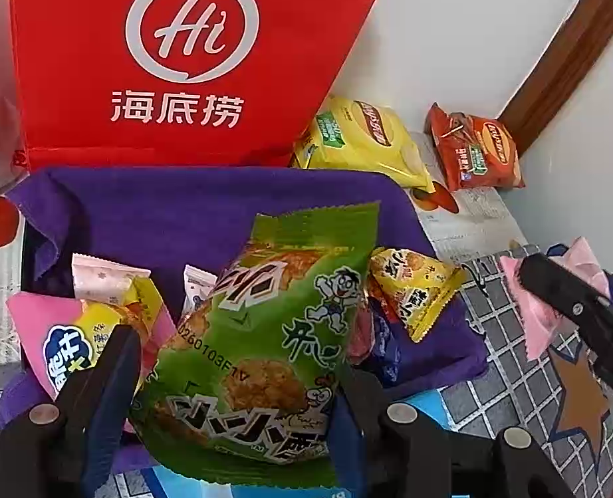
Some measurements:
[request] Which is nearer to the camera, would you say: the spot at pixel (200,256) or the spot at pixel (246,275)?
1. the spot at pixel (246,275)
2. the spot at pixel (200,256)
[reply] 1. the spot at pixel (246,275)
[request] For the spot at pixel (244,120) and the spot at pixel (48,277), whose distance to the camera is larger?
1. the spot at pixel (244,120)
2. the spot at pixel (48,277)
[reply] 1. the spot at pixel (244,120)
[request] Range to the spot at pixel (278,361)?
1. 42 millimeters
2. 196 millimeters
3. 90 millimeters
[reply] 3. 90 millimeters
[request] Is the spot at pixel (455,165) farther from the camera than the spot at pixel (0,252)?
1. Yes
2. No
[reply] 1. Yes
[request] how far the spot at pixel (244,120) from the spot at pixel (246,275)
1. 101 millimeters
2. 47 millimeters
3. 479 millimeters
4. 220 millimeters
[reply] 4. 220 millimeters
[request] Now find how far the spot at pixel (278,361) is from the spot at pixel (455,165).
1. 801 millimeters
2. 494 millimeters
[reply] 2. 494 millimeters
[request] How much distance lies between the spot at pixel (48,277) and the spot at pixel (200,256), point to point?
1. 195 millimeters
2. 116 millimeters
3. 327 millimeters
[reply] 2. 116 millimeters
